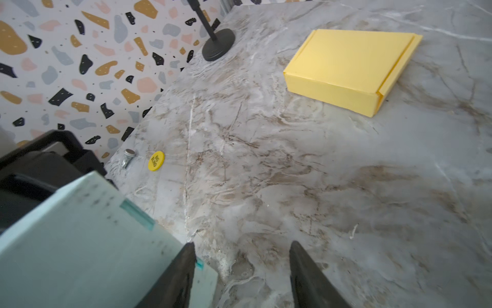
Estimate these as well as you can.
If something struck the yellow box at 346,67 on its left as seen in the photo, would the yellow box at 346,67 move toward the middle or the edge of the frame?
the edge
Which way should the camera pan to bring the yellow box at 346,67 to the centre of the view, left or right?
right
